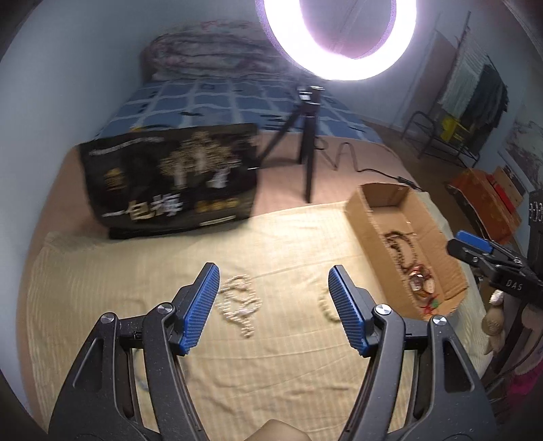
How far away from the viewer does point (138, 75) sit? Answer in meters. About 0.659 metres.
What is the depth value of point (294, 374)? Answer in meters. Maybe 0.189 metres.
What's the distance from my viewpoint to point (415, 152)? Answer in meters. It's roughly 1.573 metres from the lens.
